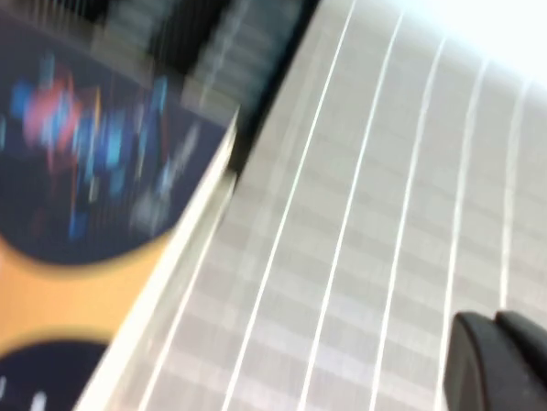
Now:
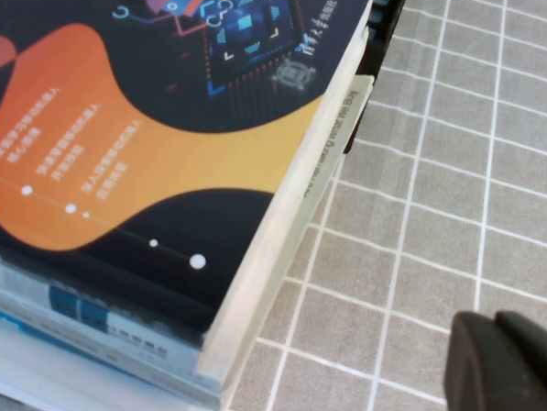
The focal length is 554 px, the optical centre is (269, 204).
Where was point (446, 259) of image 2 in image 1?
[294, 333]
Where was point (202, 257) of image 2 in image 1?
[42, 402]
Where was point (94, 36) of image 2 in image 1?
out of view
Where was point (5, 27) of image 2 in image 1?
out of view
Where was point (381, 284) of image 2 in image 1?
[234, 357]
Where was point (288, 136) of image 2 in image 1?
[136, 280]
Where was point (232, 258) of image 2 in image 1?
[69, 404]
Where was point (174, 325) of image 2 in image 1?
out of view
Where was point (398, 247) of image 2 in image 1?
[253, 321]
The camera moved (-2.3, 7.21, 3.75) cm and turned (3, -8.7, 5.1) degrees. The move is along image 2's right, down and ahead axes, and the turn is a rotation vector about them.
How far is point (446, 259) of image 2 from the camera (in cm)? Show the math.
Same point in image 1: (294, 333)
Lens distortion: small
Corrected for the turn = (294, 333) rotated by (-3, 8.7, -5.1) degrees = (394, 360)
Shift in y = 360 - 259 = 101 px
Pixels from centre = 360 - 204 = 156 px
Depth = (focal length * move down - pixels from centre * move ahead) / shift = (554 * 7.21 - 156 * 3.75) / 101 = (3994.34 - 585) / 101 = 3409.34 / 101 = 33.8 cm
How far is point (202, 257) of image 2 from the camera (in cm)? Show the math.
Same point in image 1: (42, 402)
Lens distortion: small
Corrected for the turn = (42, 402) rotated by (-3, 8.7, -5.1) degrees = (150, 441)
Shift in y = 441 - 257 = 184 px
Pixels from centre = 441 - 204 = 237 px
Depth = (focal length * move down - pixels from centre * move ahead) / shift = (554 * 7.21 - 237 * 3.75) / 184 = (3994.34 - 888.75) / 184 = 3105.59 / 184 = 16.9 cm
